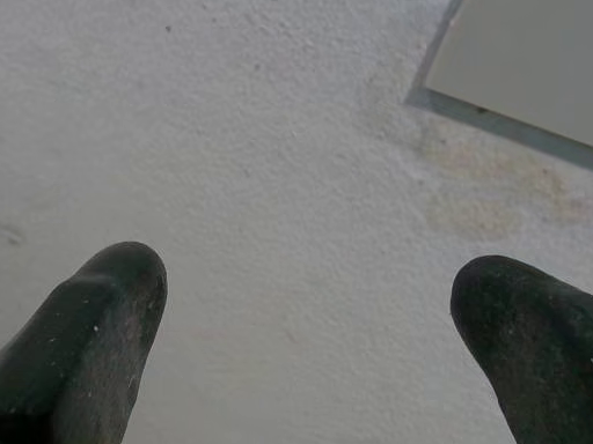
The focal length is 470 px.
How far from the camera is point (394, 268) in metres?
0.23

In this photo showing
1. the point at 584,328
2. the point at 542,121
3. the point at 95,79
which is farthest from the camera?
the point at 95,79

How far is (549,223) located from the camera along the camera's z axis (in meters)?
0.21

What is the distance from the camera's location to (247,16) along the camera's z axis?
0.20m

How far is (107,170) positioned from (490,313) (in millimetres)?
215

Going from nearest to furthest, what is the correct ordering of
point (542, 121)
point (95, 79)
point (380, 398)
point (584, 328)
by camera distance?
1. point (584, 328)
2. point (542, 121)
3. point (95, 79)
4. point (380, 398)

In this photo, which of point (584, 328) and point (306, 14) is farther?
point (306, 14)

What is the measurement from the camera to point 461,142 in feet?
0.66

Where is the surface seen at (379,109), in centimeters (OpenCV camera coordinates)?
(3.6, -4.8, 20.4)

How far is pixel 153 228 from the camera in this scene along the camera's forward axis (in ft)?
0.84

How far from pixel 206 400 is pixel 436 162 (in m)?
0.21

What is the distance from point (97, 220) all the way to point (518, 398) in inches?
9.42

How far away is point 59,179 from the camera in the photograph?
260 mm

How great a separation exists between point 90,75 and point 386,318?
0.19 meters

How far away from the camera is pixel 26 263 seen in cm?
29.2

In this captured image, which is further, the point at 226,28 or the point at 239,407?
the point at 239,407

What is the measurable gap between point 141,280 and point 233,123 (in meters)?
0.14

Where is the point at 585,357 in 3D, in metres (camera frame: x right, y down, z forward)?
(0.041, 0.019, 0.067)

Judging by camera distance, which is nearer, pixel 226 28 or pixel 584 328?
pixel 584 328

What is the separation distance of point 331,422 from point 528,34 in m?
0.23

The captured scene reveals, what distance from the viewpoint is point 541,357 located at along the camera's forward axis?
0.07 metres

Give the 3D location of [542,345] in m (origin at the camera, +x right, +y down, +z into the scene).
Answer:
(0.039, 0.020, 0.075)

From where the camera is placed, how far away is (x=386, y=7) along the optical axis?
0.617 ft
